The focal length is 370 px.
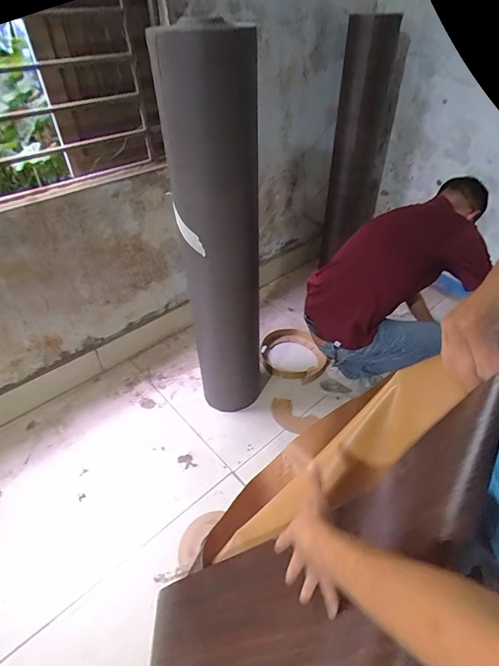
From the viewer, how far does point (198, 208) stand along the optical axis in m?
1.022

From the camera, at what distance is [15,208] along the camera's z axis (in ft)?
4.030

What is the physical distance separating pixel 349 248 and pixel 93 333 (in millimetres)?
1160

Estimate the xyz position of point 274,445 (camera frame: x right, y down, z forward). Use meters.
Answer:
(0.100, 0.448, 1.490)

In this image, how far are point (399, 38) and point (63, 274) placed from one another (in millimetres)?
1892

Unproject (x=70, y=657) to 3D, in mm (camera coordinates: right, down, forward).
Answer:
(-464, 841, 967)

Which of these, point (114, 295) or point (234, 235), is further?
point (114, 295)

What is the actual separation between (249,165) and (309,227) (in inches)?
55.06

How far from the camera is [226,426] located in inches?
60.39

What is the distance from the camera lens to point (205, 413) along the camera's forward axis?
1.598 m

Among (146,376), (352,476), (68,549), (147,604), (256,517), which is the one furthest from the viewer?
(146,376)

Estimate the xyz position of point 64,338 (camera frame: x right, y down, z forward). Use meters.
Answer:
(-0.791, 0.025, 1.596)

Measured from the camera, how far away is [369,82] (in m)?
1.758

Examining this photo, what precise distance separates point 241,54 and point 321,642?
113.1cm

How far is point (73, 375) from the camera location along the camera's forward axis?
1.671m

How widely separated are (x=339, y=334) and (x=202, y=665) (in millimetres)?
980

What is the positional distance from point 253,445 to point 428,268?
935 mm

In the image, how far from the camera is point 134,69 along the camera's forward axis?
135.5cm

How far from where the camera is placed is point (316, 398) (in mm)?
1664

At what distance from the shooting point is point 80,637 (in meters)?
1.006

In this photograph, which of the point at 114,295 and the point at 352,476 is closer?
the point at 352,476

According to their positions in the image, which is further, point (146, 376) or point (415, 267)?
point (146, 376)

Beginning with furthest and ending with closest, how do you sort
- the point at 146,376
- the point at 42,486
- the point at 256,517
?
the point at 146,376 → the point at 42,486 → the point at 256,517
